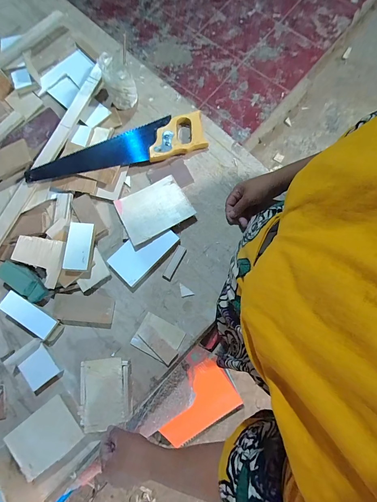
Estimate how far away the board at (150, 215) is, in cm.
57.4
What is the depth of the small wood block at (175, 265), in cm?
55.7
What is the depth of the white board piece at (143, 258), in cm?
56.2
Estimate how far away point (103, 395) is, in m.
0.481
